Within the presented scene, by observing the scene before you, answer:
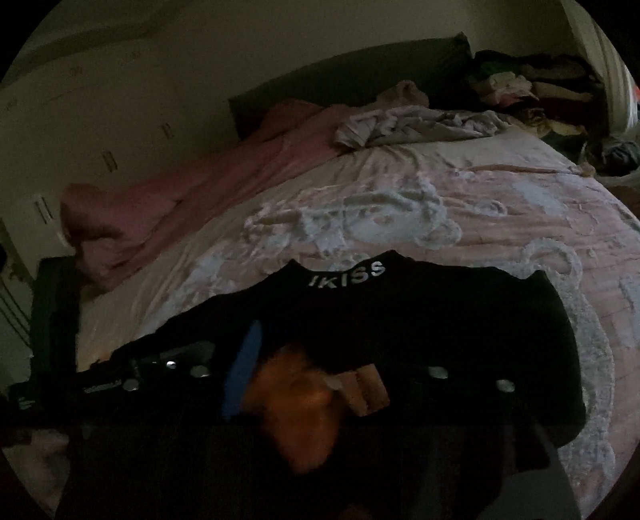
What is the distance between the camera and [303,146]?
883mm

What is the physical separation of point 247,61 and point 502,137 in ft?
7.473

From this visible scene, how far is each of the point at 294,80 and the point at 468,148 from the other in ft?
5.552

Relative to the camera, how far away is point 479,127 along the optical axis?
0.637 metres

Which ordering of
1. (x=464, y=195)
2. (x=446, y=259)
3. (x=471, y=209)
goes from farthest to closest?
(x=464, y=195) → (x=471, y=209) → (x=446, y=259)

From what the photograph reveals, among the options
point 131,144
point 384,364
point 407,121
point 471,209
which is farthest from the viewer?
point 131,144

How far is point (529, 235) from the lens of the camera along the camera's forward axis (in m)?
0.247

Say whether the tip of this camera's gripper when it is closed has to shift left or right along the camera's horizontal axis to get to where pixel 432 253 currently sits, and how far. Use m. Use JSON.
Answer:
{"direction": "right", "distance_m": 0.146}

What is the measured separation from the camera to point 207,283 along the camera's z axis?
1.335 feet

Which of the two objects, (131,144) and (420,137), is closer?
(420,137)

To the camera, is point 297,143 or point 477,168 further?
point 297,143

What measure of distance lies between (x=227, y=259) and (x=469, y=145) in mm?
773

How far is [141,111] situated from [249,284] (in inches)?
107.23

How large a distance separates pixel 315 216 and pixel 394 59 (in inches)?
67.94

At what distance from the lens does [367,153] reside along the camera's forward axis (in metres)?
0.803

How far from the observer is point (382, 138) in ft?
2.721

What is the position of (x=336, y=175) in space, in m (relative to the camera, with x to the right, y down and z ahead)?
(0.053, -0.259, 0.699)

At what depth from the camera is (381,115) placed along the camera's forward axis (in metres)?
0.866

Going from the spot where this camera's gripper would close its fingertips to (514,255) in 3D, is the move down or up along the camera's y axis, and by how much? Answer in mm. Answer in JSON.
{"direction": "up", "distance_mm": 46}

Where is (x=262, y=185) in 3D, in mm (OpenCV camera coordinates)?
(-199, -275, 830)

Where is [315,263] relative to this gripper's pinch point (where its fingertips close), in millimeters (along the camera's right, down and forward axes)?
(-5, -34, 224)

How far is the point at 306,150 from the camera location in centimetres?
87.3

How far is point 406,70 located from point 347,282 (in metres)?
1.837

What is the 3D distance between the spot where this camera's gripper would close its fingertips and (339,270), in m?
0.204

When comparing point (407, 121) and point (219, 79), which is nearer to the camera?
point (407, 121)

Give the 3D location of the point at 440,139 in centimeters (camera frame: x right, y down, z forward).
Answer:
(42.1, -42.6, 69.5)

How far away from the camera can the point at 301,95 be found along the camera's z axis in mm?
1639
